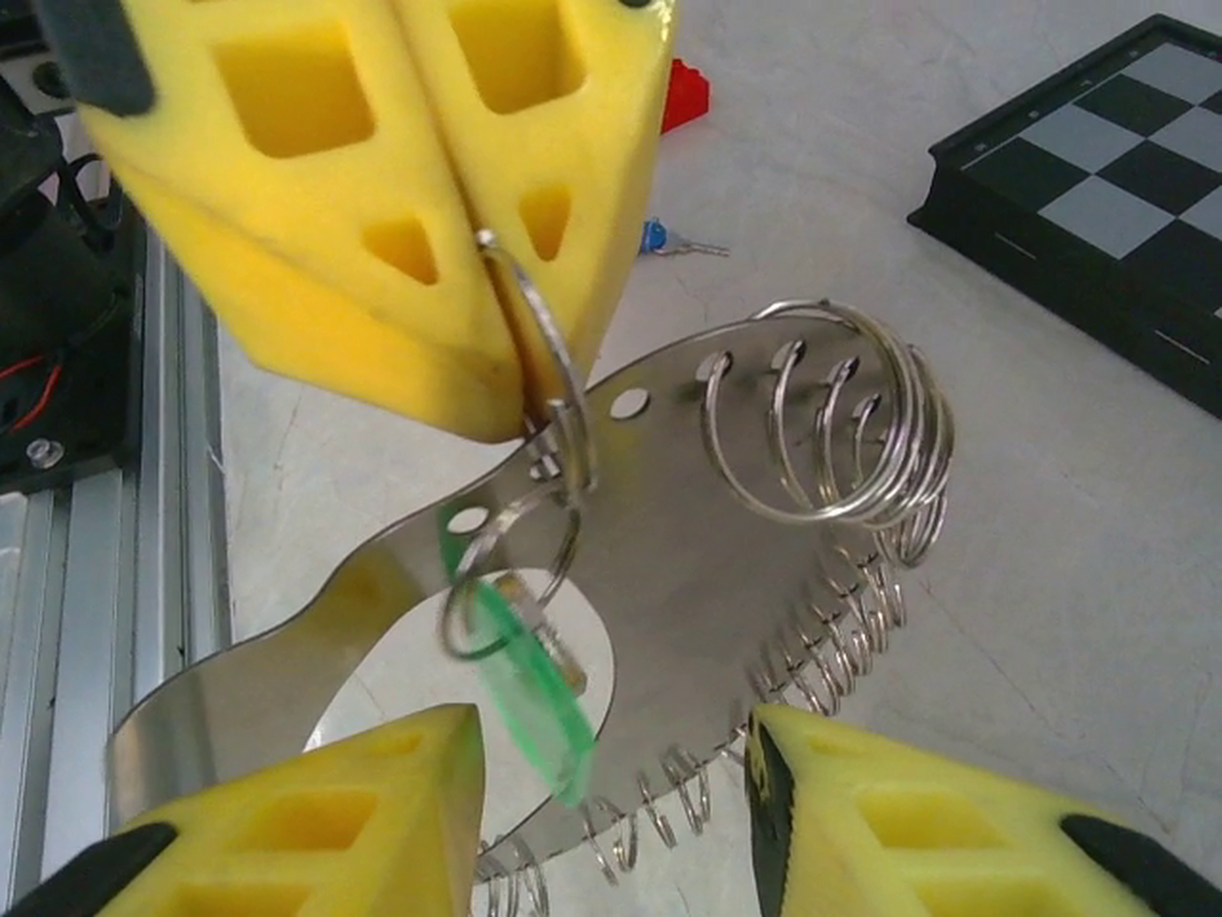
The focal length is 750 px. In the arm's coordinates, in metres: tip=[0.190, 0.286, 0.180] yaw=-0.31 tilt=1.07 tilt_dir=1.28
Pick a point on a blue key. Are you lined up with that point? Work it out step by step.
Blue key: pixel (673, 241)
Where the gripper would land if it went straight down: (630, 886)
Offset right in the image ≈ 0.029 m
Offset up in the image ≈ 0.294 m
Image right, in the arm's axes = (cos(yaw), sin(yaw)) = (cos(-0.31), sin(-0.31)) = (0.952, -0.305)
Image up, in the arm's axes = (-sin(yaw), cos(yaw)) = (0.305, 0.952)
Move = offset right * image right + offset up * image up = 0.029 * (0.952, -0.305) + 0.294 * (0.305, 0.952) = (0.117, 0.271) m
Target = tip + move = (0.190, 0.286) + (0.117, 0.271) = (0.307, 0.557) m
Length of the move = sqrt(0.117^2 + 0.271^2) = 0.295 m
Lined up (within 0.02 m)? 0.295 >= 0.02, so no
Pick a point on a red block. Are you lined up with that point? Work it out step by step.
Red block: pixel (688, 98)
Where the gripper would land if it went straight down: (630, 886)
Offset right in the image ≈ 0.043 m
Offset up in the image ≈ 0.403 m
Image right, in the arm's axes = (cos(yaw), sin(yaw)) = (cos(-0.31), sin(-0.31)) = (0.952, -0.305)
Image up, in the arm's axes = (-sin(yaw), cos(yaw)) = (0.305, 0.952)
Move = offset right * image right + offset up * image up = 0.043 * (0.952, -0.305) + 0.403 * (0.305, 0.952) = (0.164, 0.371) m
Target = tip + move = (0.190, 0.286) + (0.164, 0.371) = (0.354, 0.657) m
Length of the move = sqrt(0.164^2 + 0.371^2) = 0.406 m
Lined up (within 0.02 m)? 0.406 >= 0.02, so no
